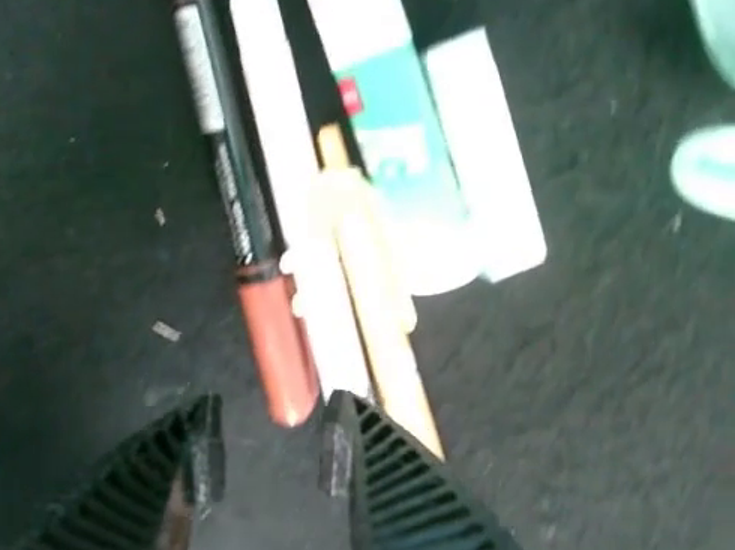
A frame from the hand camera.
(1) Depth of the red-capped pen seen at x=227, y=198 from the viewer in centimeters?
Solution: 17.4
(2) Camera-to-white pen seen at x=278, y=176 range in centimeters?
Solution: 17.3
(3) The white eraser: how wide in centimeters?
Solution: 1.8
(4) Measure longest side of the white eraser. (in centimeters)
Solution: 6.4
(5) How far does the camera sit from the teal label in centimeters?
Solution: 16.9
